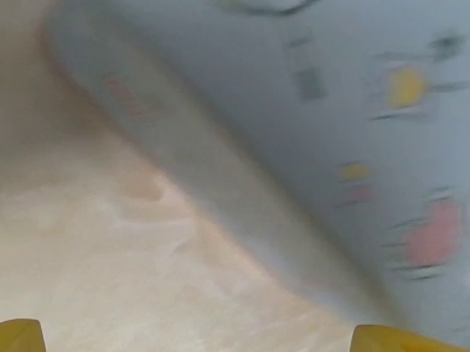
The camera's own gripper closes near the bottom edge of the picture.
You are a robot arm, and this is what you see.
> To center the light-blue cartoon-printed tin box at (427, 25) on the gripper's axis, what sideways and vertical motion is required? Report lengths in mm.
Right by 41 millimetres, then up by 57 millimetres
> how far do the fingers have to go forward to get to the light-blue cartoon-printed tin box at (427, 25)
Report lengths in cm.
About 2.0 centimetres
